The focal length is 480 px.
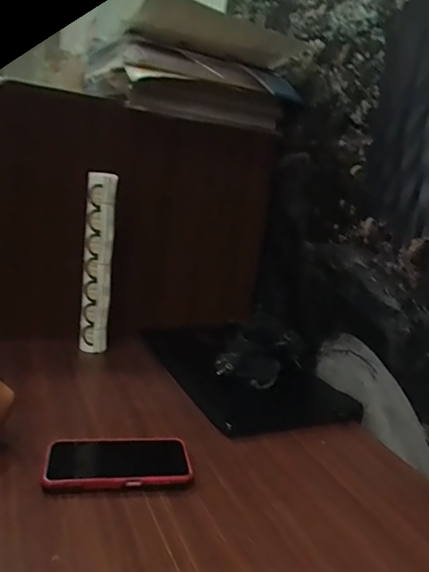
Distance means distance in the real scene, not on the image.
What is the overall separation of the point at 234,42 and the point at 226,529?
83.9 centimetres

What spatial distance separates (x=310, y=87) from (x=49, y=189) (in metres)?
0.53

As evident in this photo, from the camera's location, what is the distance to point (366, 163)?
2.632 ft

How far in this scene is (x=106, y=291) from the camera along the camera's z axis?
2.928ft

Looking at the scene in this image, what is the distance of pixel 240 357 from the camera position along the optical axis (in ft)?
2.66

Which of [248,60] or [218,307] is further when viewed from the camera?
[218,307]

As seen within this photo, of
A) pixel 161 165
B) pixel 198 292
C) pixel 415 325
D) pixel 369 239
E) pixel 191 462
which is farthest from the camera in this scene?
pixel 198 292

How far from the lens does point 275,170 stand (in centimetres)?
112.0

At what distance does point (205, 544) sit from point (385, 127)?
0.65 metres

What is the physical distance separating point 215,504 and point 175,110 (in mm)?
704

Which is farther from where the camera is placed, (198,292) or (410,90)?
(198,292)

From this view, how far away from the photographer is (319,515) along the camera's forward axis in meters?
0.56

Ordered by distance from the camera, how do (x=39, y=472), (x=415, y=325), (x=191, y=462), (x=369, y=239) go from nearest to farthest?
(x=39, y=472), (x=191, y=462), (x=415, y=325), (x=369, y=239)

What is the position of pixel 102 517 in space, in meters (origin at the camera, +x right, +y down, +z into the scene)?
(-0.116, 0.239, 0.497)

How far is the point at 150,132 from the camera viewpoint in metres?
0.88

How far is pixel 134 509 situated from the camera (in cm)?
51.3

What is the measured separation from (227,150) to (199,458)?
0.70m

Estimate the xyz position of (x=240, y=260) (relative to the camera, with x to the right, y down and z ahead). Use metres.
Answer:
(0.067, -0.068, 1.264)

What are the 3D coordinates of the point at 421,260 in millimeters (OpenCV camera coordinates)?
(301, -37, 702)

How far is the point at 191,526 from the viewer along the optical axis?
51.7 cm

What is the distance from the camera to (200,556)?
477mm

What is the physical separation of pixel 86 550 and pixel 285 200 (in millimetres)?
775

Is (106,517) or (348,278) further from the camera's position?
(348,278)
